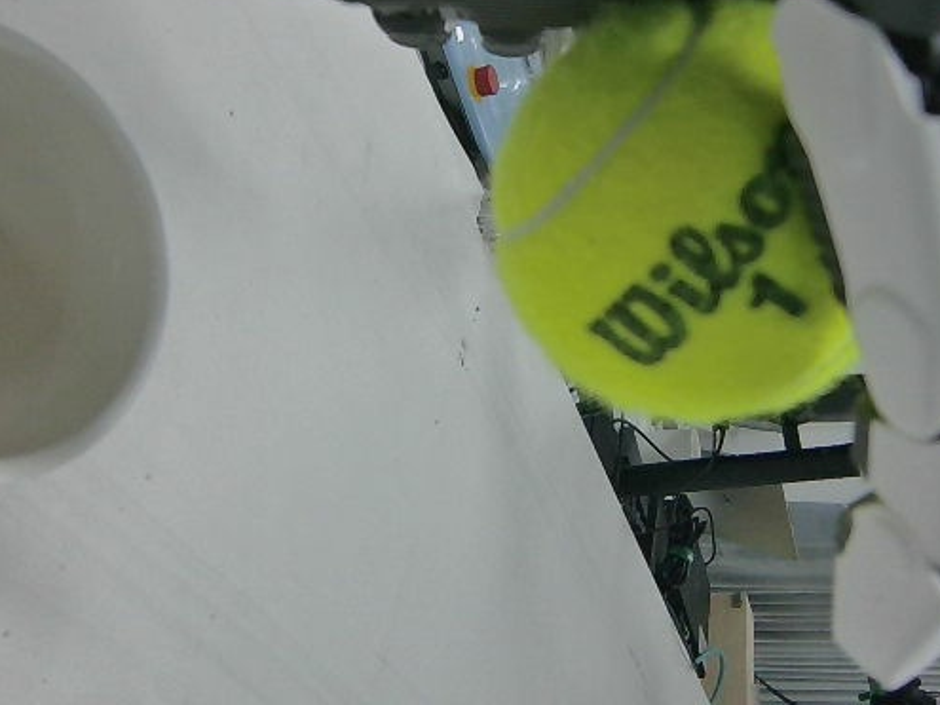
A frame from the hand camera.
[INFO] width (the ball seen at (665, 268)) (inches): 1.5
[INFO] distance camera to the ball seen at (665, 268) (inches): 4.0
